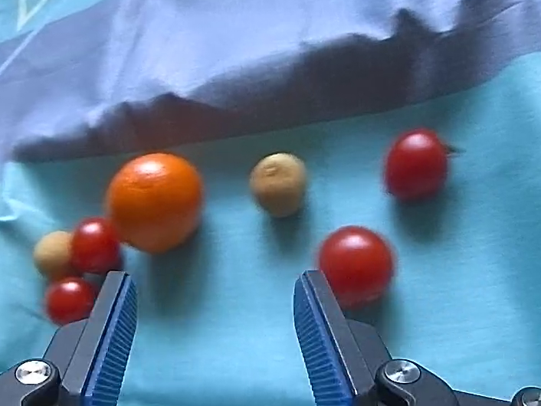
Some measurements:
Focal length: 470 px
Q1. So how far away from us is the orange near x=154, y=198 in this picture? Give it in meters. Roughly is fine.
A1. 0.20

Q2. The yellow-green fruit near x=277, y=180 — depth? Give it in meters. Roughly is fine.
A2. 0.20

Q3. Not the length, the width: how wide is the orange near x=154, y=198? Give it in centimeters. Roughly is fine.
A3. 4

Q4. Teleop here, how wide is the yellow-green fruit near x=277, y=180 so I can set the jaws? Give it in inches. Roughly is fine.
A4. 1

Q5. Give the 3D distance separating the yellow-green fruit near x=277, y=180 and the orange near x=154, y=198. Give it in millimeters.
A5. 53

